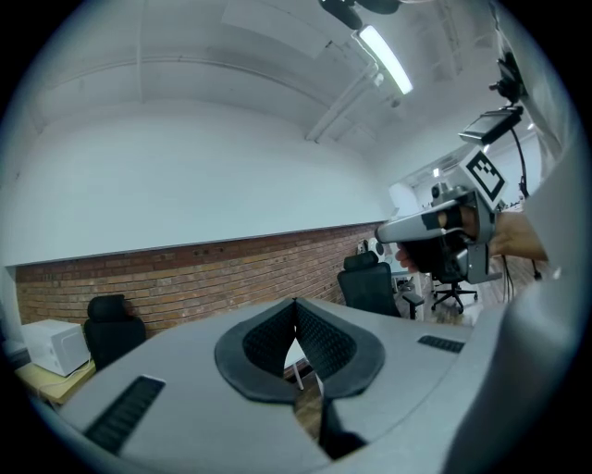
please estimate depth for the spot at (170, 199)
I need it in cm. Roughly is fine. It's roughly 73 centimetres from the lens.
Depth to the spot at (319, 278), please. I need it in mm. 1385 millimetres, roughly.
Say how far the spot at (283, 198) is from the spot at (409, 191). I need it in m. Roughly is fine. Roughly 4.52 metres.
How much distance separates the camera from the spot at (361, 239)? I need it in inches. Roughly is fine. The camera is 79 inches from the spot at (361, 239).
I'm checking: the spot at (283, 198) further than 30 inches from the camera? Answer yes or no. Yes
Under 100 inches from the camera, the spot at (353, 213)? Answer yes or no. Yes
